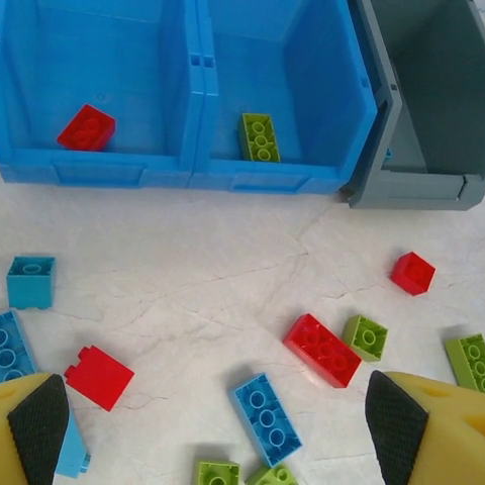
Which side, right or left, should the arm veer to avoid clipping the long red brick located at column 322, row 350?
left
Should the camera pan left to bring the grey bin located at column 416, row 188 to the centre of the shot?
no
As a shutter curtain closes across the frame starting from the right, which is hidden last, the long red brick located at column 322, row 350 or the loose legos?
the loose legos
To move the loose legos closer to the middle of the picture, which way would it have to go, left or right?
right
